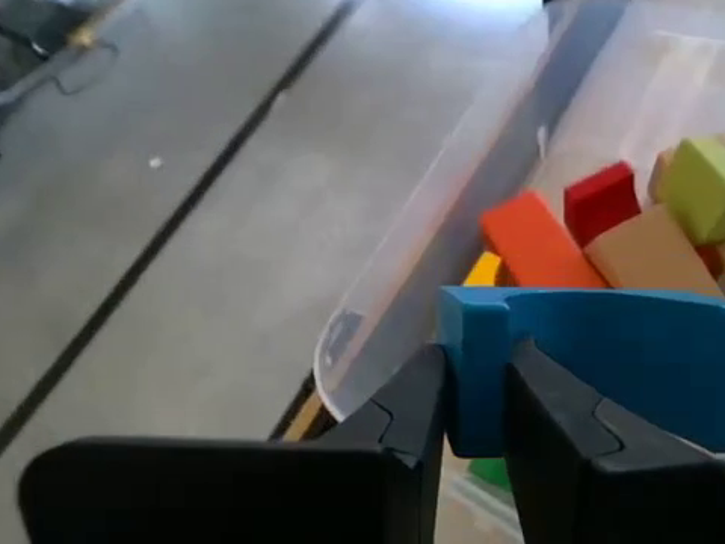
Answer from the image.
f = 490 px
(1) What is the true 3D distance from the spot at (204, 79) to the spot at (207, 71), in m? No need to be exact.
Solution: Straight line: 0.04 metres.
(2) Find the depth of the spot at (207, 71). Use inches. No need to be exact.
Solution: 79 inches, roughly.
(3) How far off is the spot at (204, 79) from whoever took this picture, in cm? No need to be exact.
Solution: Approximately 199 centimetres.
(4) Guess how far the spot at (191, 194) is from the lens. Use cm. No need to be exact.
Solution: 169 centimetres or so.
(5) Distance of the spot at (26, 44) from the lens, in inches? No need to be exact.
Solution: Approximately 102 inches.
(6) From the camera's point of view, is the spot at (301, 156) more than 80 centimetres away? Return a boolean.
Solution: True
